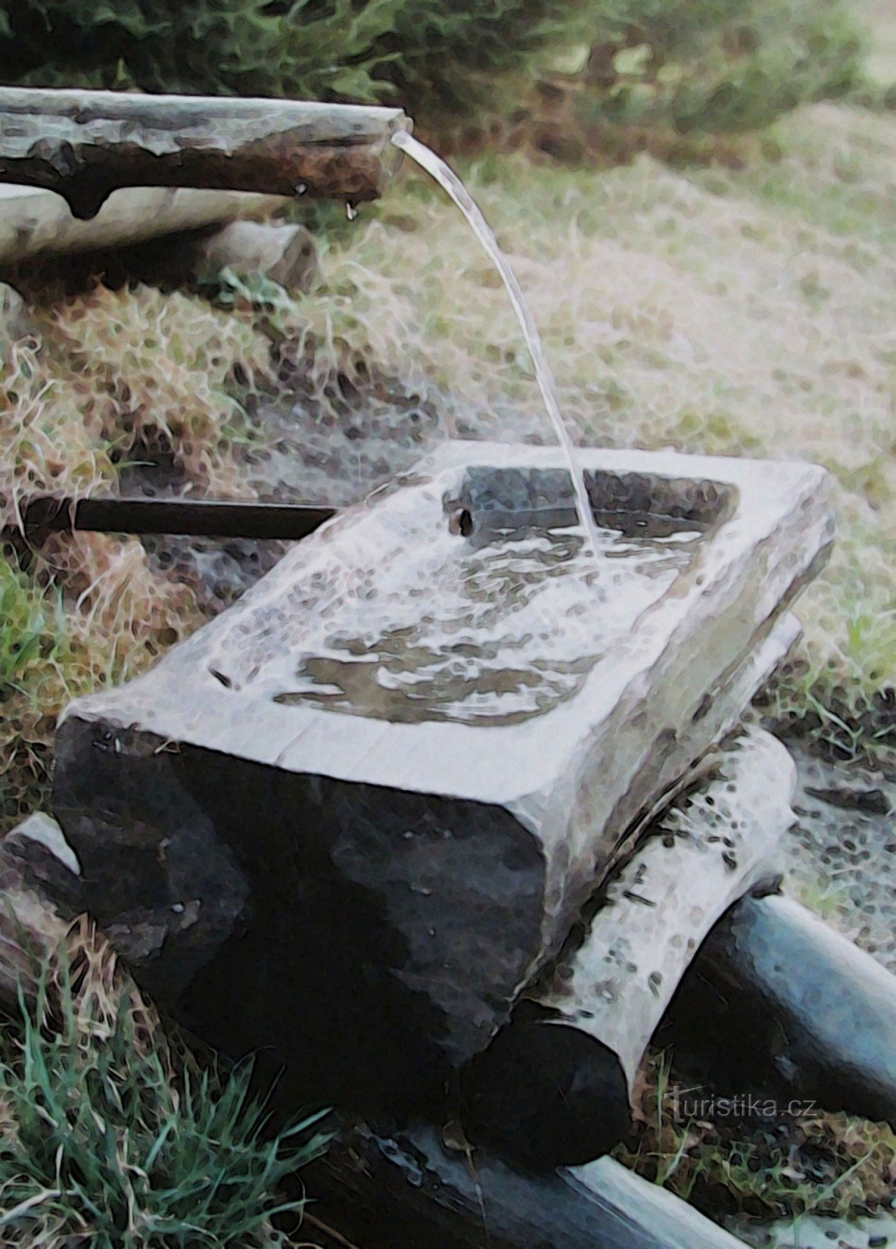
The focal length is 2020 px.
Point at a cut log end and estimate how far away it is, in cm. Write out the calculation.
Position in the image: (545, 1097)
Edges: (460, 1090), (628, 1103)
Apparent size = √((628 - 460)² + (1103 - 1090)²) = 169 px
Physical size ≈ 16.8 cm
Depth = focal length × physical size / apparent size = 2020 × 16.8 / 169 = 200.8 cm
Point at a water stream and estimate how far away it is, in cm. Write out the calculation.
Position in the image: (519, 310)
Edges: (403, 130), (598, 557)
Apparent size = √((598 - 403)² + (557 - 130)²) = 469 px
Physical size ≈ 58.5 cm
Depth = focal length × physical size / apparent size = 2020 × 58.5 / 469 = 252.0 cm
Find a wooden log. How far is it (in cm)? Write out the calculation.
Position in the image: (631, 966)
Edges: (504, 1153), (777, 745)
Apparent size = √((777 - 504)² + (1153 - 745)²) = 491 px
Physical size ≈ 50.2 cm
Depth = focal length × physical size / apparent size = 2020 × 50.2 / 491 = 206.5 cm
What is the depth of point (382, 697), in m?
2.17
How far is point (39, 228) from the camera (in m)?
3.14
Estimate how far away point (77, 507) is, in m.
2.90
